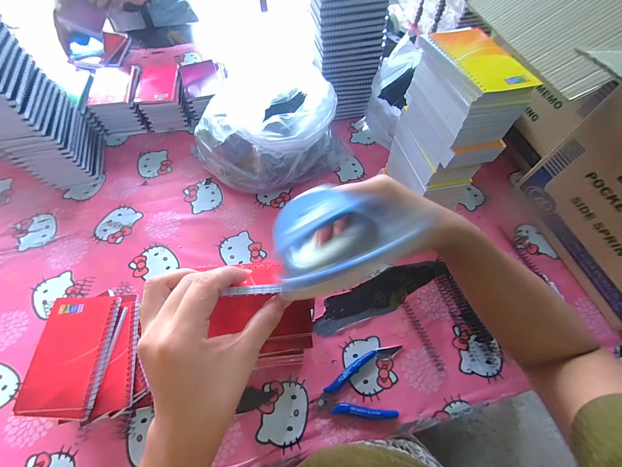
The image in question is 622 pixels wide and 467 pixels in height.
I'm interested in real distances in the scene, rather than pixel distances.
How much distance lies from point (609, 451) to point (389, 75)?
69.4 centimetres

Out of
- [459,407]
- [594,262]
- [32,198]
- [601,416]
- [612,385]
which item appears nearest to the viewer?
[601,416]

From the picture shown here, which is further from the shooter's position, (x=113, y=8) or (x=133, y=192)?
(x=113, y=8)

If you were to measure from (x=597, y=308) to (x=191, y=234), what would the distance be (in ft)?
2.379

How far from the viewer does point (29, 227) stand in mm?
532

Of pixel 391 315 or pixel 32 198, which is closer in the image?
pixel 391 315

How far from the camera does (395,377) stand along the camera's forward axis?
415 millimetres

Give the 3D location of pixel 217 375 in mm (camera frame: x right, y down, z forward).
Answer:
(-60, 91, 173)

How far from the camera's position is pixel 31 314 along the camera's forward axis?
45.9 cm

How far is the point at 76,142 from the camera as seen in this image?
544 mm

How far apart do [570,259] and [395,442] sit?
0.444 m

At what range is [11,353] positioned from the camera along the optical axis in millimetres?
428

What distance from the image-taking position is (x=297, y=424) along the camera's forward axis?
1.263 ft

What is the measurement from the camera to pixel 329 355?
42.9 cm

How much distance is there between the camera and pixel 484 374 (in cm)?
41.7

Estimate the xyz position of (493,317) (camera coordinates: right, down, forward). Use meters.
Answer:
(0.195, 0.090, 0.290)

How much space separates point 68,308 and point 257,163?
13.58 inches

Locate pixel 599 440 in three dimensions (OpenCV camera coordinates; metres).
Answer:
(0.197, 0.142, 0.185)

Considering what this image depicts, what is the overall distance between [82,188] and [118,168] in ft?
0.261

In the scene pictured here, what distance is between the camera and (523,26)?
18.20 inches

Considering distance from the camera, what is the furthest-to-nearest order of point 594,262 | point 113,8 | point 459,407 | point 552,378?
point 113,8 → point 594,262 → point 459,407 → point 552,378

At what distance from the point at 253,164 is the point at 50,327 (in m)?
0.368

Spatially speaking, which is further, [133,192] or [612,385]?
[133,192]
